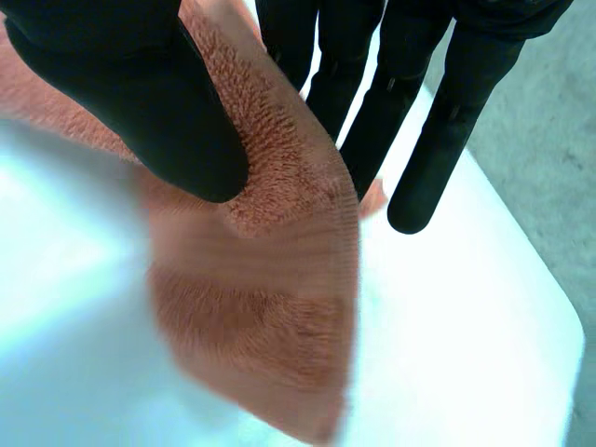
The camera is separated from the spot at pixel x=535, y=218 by 0.55 m.
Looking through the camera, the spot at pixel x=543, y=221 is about 0.54 m away.
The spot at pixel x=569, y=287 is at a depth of 0.54 m.
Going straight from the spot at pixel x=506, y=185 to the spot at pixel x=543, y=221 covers 0.07 m.
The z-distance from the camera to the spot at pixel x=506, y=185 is 0.56 m.
